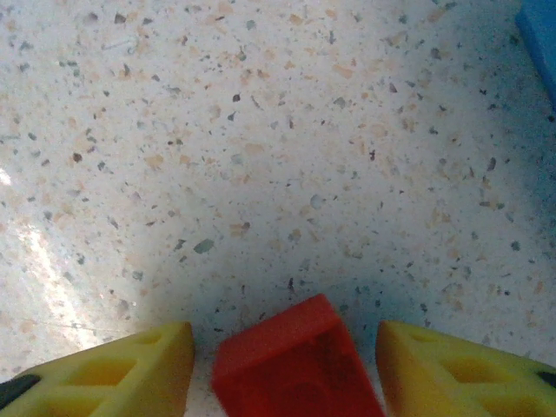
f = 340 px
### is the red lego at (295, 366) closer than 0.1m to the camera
Yes.

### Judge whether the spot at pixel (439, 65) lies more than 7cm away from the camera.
Yes.

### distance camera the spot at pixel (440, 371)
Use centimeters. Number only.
6.3

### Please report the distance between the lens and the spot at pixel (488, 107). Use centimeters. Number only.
9.7

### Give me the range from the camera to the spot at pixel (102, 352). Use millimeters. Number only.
72

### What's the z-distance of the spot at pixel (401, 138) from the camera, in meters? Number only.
0.096

